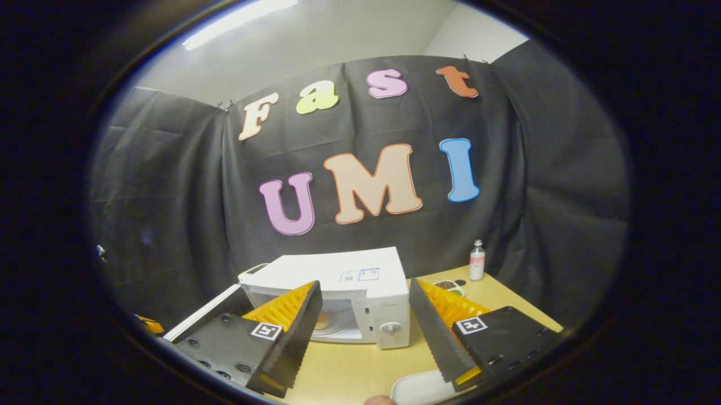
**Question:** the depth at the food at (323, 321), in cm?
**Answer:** 42.7 cm.

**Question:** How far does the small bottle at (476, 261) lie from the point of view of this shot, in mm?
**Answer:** 580 mm.

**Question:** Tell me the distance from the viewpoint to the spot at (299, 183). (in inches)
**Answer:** 30.5 in.

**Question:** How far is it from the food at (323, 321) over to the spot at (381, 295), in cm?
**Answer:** 28.7 cm.

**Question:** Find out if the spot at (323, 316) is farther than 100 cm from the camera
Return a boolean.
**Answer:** False

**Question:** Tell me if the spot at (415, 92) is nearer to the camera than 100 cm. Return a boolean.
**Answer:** True

